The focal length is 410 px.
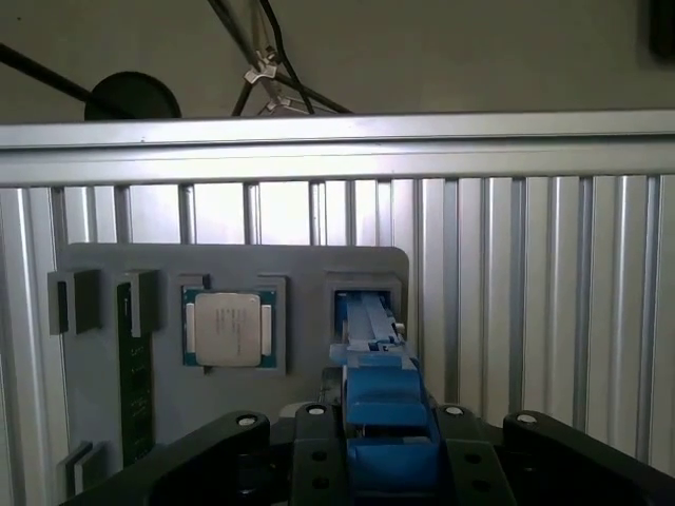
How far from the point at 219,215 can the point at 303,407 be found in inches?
6.57

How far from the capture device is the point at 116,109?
3.339ft

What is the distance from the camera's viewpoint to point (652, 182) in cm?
24.6

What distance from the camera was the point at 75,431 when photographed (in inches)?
10.01

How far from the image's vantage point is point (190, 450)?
8.5 cm

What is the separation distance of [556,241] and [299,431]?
21.4 centimetres

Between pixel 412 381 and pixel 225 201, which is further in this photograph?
pixel 225 201

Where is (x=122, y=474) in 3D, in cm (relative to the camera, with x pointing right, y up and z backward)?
(-4.1, -4.2, -7.8)

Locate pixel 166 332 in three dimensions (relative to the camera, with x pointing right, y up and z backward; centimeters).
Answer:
(-10.4, -4.6, -24.6)

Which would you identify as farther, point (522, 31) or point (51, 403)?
point (522, 31)

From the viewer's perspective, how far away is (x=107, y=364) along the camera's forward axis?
248mm

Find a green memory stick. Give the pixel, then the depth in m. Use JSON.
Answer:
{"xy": [135, 369], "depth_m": 0.235}

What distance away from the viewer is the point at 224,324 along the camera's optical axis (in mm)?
232

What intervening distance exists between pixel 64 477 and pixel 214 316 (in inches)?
4.92

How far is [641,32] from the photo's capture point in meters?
1.039

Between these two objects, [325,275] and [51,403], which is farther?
[51,403]

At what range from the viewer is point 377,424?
0.324ft

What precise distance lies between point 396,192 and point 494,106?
3.115 feet
